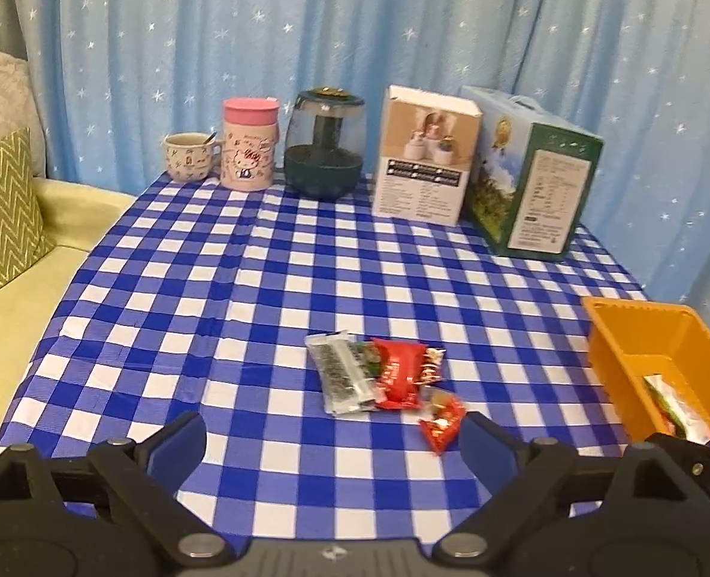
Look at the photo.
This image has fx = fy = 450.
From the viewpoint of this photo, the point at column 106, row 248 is 498 mm away.
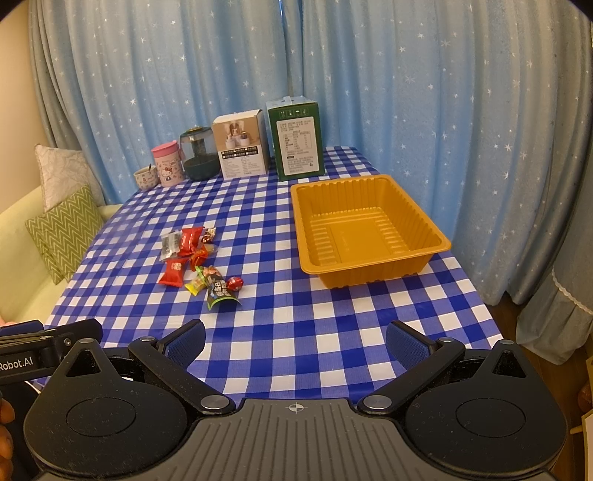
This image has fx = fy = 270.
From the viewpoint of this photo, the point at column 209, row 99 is 935 mm away.
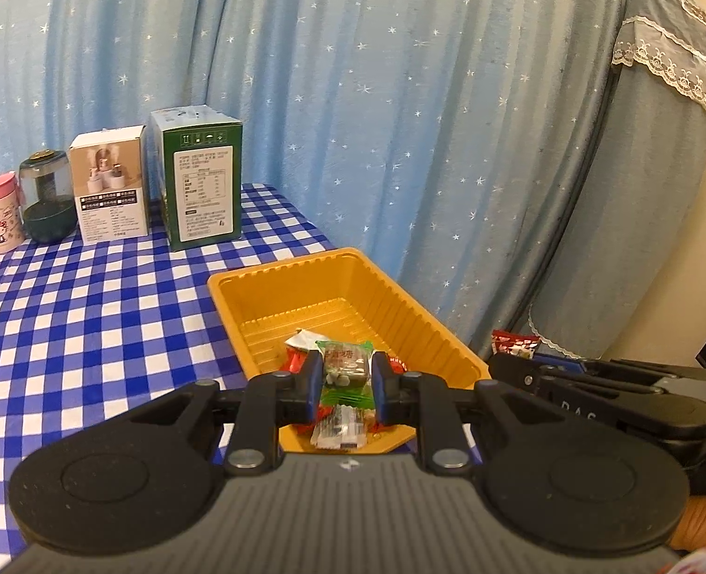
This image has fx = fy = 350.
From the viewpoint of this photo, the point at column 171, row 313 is 416 mm away.
